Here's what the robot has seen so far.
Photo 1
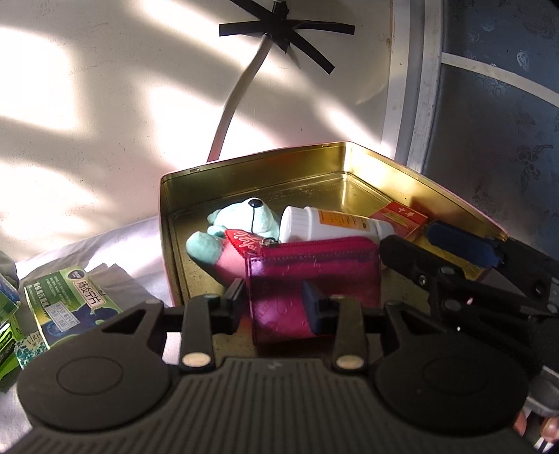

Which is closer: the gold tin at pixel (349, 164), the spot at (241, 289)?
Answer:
The spot at (241, 289) is nearer the lens.
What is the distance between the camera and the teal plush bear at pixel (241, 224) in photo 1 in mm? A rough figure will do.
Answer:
Estimated at 232 millimeters.
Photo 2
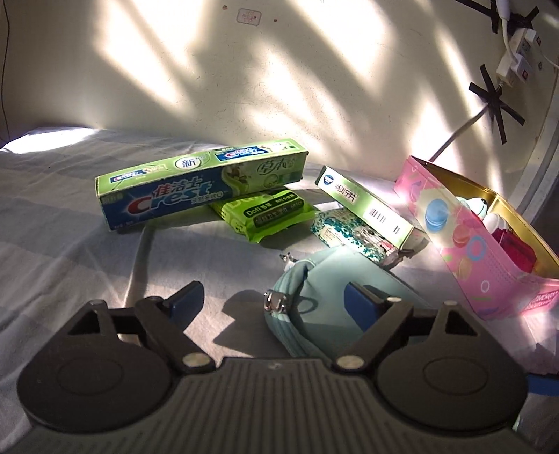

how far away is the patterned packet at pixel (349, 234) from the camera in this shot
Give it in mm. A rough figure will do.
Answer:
It's 229 millimeters away.
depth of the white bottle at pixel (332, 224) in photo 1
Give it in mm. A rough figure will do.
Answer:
Close to 219 millimeters.
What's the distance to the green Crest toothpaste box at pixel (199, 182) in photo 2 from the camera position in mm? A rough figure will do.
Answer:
Its depth is about 212 millimeters.
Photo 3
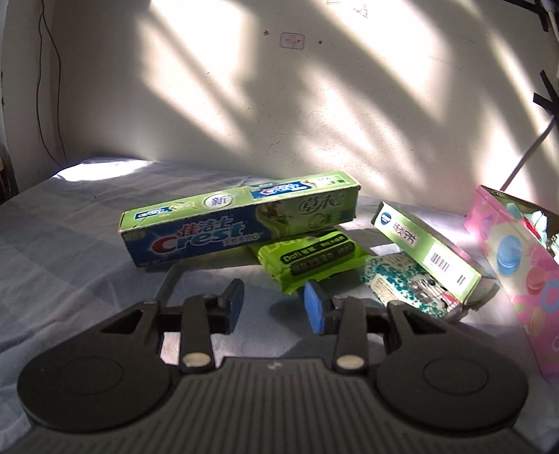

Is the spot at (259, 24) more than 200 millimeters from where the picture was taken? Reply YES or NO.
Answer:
YES
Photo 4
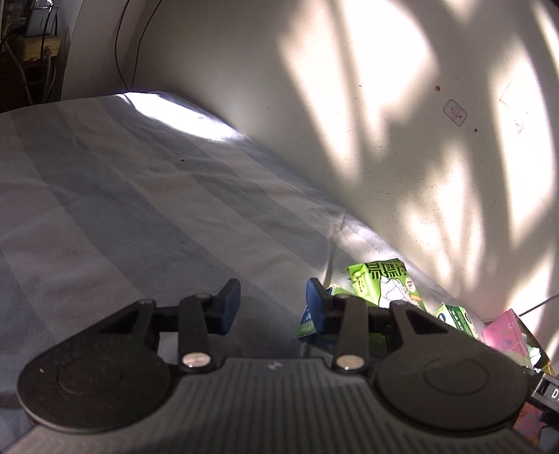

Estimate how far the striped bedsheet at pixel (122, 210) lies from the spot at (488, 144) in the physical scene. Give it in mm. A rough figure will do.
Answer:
About 433 millimeters, straight-line.
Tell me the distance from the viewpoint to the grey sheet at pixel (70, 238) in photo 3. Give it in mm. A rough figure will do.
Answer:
It's roughly 221 millimeters from the lens.
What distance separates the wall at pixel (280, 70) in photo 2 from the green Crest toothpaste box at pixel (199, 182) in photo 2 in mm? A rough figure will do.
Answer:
252 millimeters or so.
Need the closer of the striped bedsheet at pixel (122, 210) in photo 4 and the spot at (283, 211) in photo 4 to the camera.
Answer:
The striped bedsheet at pixel (122, 210) in photo 4 is nearer.
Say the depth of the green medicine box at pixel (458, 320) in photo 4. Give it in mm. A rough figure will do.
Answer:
The depth is 243 millimeters.
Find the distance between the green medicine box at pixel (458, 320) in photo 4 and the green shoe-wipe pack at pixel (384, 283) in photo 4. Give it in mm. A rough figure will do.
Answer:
It comes to 137 millimeters.
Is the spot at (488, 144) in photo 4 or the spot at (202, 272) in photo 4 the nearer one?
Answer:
That's the spot at (202, 272) in photo 4.
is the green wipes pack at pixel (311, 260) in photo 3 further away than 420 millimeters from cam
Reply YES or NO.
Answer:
NO
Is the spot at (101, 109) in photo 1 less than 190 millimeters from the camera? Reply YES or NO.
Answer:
NO
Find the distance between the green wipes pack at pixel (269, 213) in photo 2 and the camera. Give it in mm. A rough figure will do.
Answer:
Around 235 millimeters.
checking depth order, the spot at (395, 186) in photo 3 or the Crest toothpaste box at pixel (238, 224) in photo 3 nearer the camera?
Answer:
The Crest toothpaste box at pixel (238, 224) in photo 3, by the look of it.
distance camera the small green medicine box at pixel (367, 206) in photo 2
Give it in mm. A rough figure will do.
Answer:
Estimated at 249 millimeters.
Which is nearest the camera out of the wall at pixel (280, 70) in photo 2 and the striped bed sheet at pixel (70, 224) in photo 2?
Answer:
The striped bed sheet, I think.
